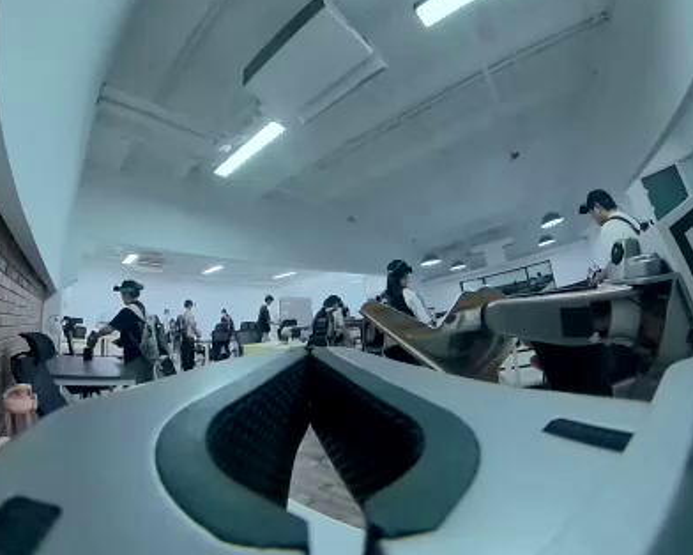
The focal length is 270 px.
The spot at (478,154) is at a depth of 382.3 cm.
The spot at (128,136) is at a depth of 206.8 cm.
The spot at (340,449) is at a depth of 9.4 cm.
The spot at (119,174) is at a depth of 254.5 cm.
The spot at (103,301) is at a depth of 407.4 cm.
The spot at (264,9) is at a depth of 128.5 cm.
